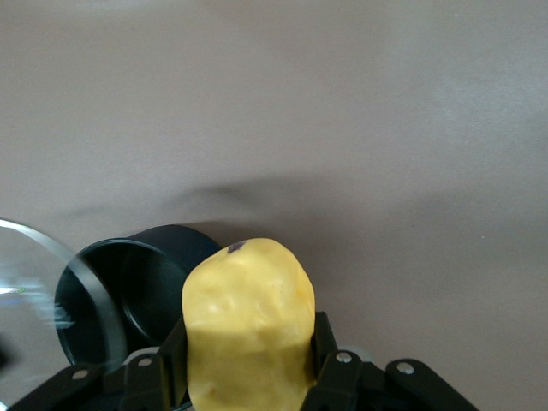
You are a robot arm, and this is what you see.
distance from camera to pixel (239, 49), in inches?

12.5 in

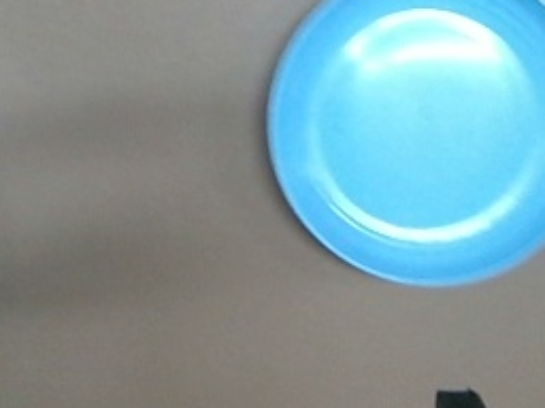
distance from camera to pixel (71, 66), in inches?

20.2 in

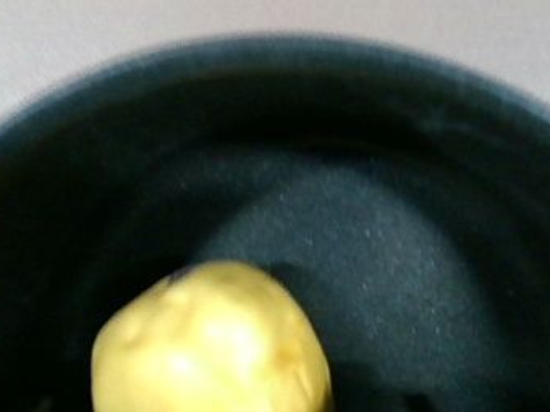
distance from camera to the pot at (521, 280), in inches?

6.7 in

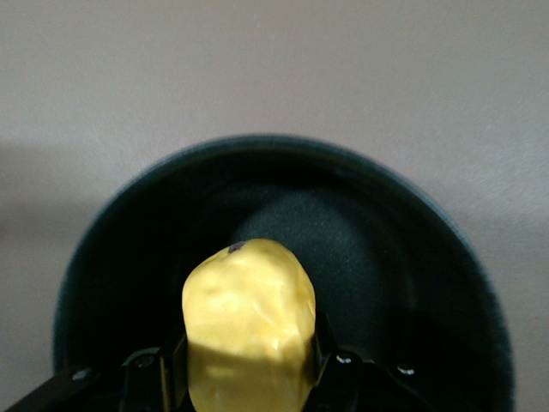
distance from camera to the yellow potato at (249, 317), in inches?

4.9 in

